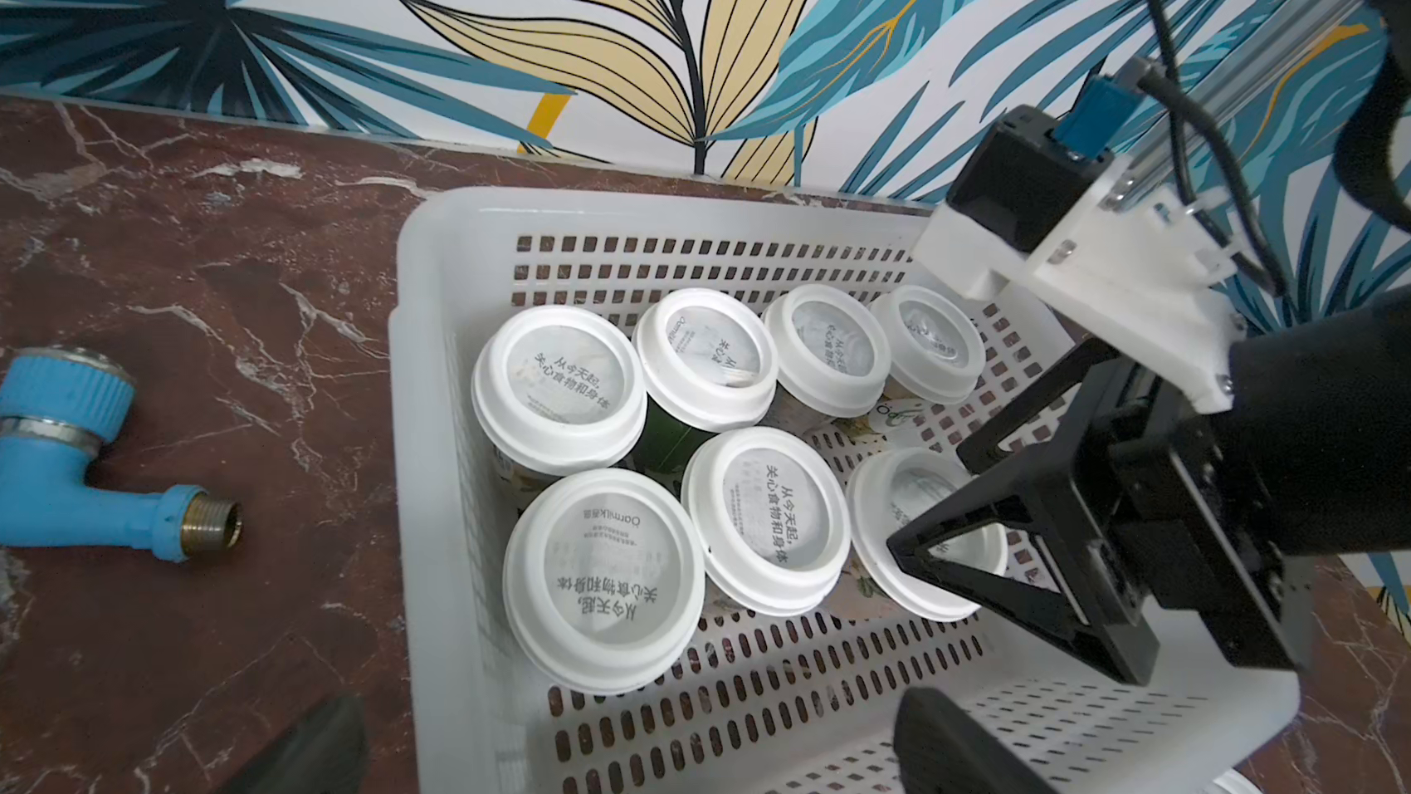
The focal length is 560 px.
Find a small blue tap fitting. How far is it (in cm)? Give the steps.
Location: (38, 471)
Opposite edges: (39, 348), (48, 547)
Span in the image = sqrt((48 - 39)**2 + (547 - 348)**2) = 199 px
Actual span ~ 7.1 cm
Depth = focal length * actual span / span in the image = 560 * 7.1 / 199 = 20.0 cm
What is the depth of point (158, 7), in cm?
32.7
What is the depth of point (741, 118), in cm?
48.3
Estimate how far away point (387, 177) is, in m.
0.372
